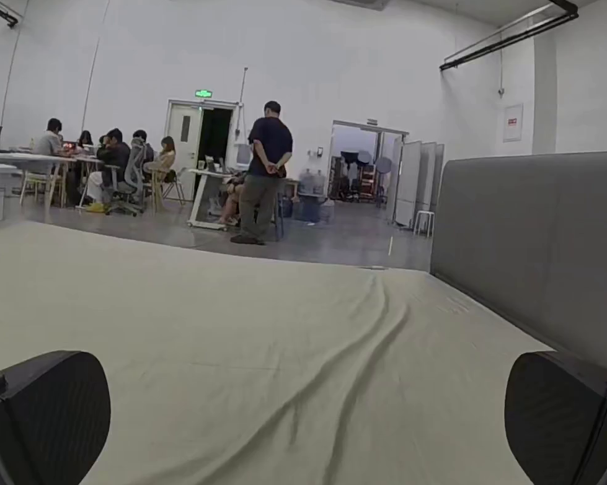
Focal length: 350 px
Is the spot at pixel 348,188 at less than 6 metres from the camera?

no

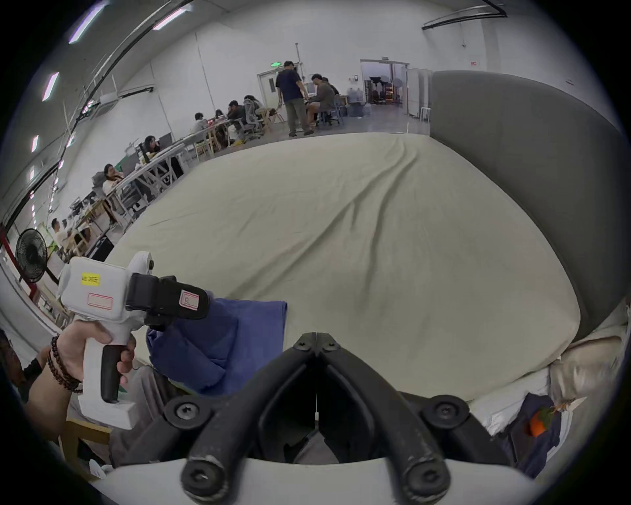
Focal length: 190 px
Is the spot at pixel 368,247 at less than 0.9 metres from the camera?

yes

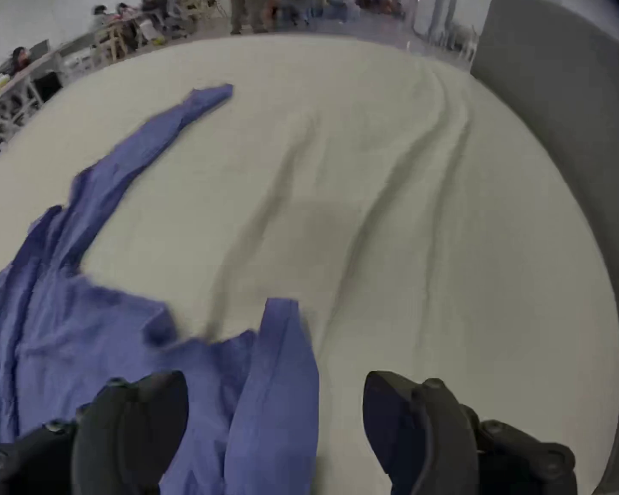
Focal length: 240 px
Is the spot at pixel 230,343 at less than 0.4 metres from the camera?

yes

